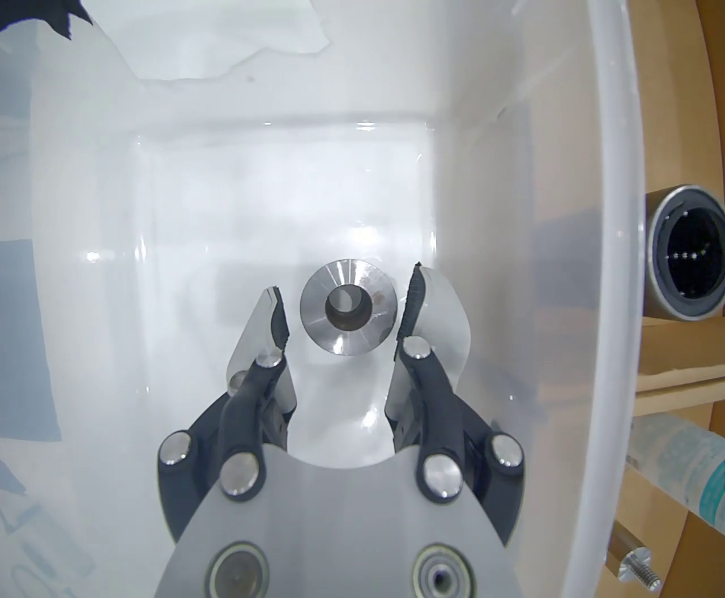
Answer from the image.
Estimate, in the real 3D scene, the distance from the surface at (322, 133) to the surface at (617, 57).
A: 6.1 centimetres
B: 12.6 centimetres
Answer: B
Work out how far the surface at (559, 114) is from the camera's viewpoint.
A: 3.7 centimetres
B: 5.1 centimetres
C: 7.2 centimetres
D: 2.6 centimetres
Answer: C
Please report the distance between the lens and the surface at (264, 329).
A: 10.1 centimetres
B: 5.5 centimetres
Answer: A
What's the distance from my viewpoint to the surface at (617, 57)?
A: 2.9 centimetres
B: 22.1 centimetres
C: 5.7 centimetres
D: 11.2 centimetres
Answer: C
Determine whether the surface at (231, 59) is located at a distance greater than 8 centimetres from the camera.
A: Yes
B: No
Answer: A
